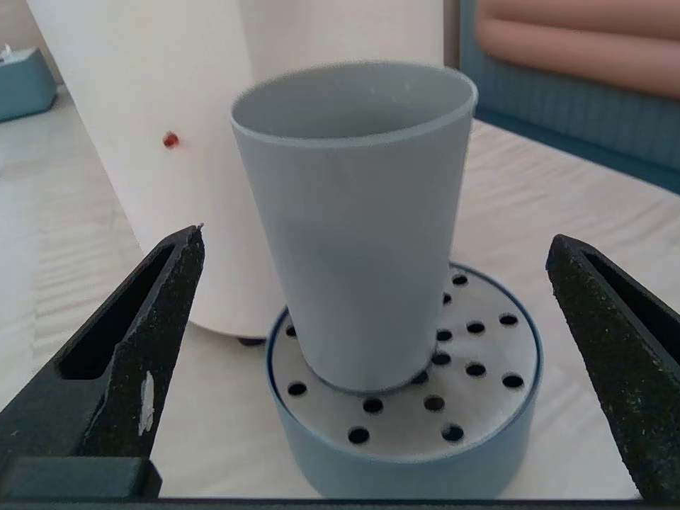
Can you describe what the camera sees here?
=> A plain tapered cup stands on a round base with a perforated top, on a pale surface. Behind it is a large white object with a small red spot, and there are blue-green and pinkish shapes in the background. Dark gripper fingers show at the left and right edges.
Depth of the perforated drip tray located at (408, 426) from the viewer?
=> 17.5 centimetres
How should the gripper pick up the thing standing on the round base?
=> Close the fingers gently on opposite sides of its wall and lift it straight up, keeping it upright.
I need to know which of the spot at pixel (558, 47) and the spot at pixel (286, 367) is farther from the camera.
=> The spot at pixel (558, 47)
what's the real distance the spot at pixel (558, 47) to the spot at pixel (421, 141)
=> 111.6 centimetres
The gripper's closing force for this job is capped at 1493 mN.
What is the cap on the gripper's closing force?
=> The closing force is capped at 1493 mN.
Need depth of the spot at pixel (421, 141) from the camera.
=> 12.1 centimetres
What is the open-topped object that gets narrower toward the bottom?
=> A grey cup
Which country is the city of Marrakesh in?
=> Morocco
